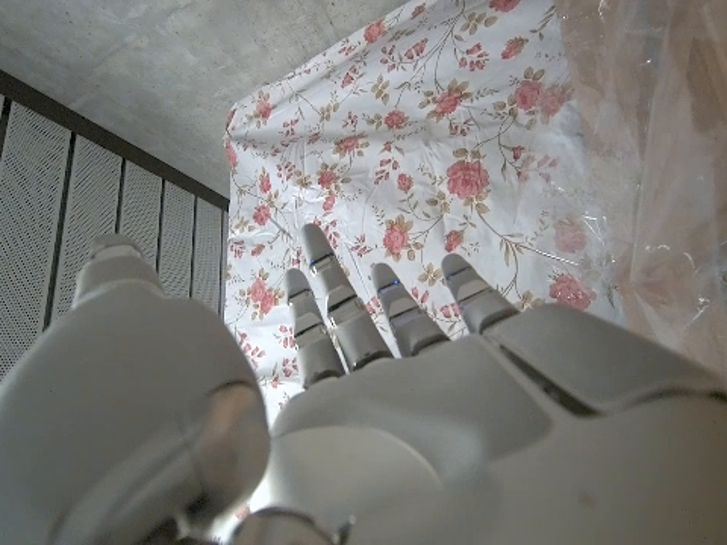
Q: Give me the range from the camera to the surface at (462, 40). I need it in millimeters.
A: That's 808 mm.
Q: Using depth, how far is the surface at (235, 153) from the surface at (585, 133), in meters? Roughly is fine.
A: About 0.89 m, straight-line.
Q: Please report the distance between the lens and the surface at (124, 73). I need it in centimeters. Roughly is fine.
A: Close to 109 cm.
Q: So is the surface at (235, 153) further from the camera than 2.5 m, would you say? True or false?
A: false
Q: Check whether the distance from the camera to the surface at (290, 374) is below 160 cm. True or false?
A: true
